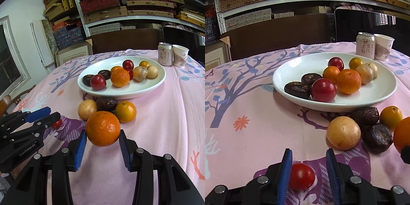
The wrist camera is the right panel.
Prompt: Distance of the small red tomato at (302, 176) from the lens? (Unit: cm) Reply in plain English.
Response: The small red tomato at (302, 176) lies at roughly 13.1 cm from the camera.

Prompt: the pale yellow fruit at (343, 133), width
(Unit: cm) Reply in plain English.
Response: The breadth of the pale yellow fruit at (343, 133) is about 4.1 cm.

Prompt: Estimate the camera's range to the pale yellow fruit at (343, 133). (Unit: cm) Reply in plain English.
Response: The pale yellow fruit at (343, 133) appears at a camera distance of 16.3 cm.

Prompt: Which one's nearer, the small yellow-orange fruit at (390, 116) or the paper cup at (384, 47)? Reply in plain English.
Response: The small yellow-orange fruit at (390, 116) and the paper cup at (384, 47) differ in depth, and the closer of them is the small yellow-orange fruit.

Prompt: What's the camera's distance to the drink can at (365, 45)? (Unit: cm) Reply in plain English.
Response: In this image, the depth of the drink can at (365, 45) is roughly 37.9 cm.

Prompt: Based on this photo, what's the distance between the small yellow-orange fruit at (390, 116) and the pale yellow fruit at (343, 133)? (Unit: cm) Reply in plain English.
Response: The small yellow-orange fruit at (390, 116) and the pale yellow fruit at (343, 133) are 7.3 cm apart.

